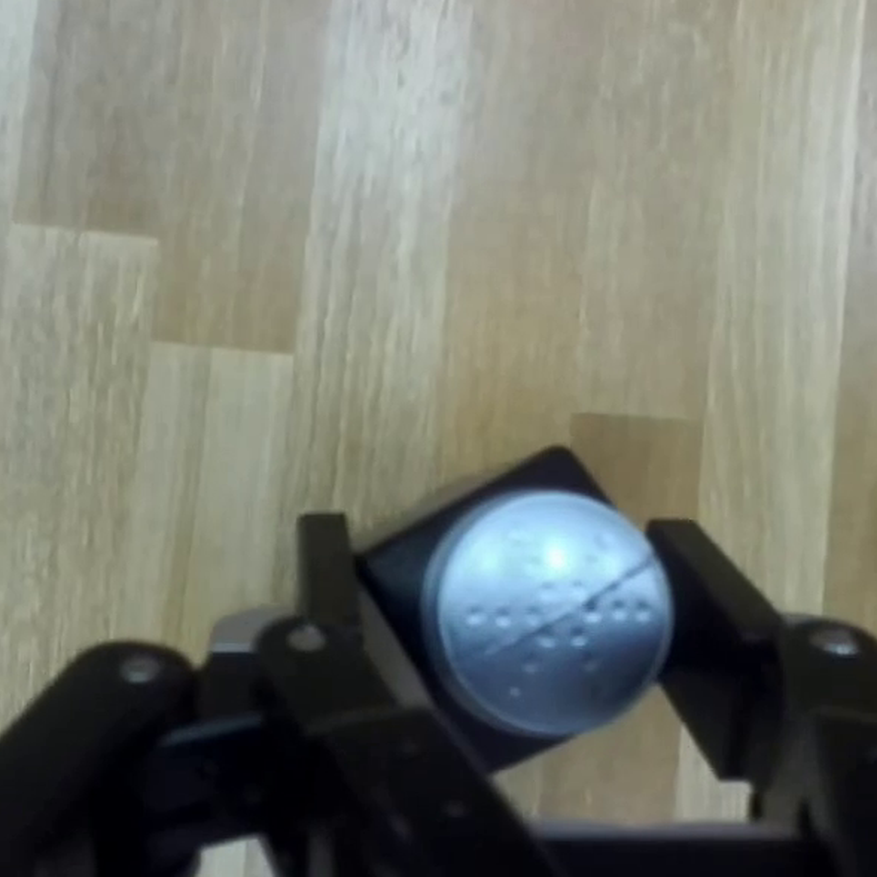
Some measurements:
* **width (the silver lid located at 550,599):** 0.03m.
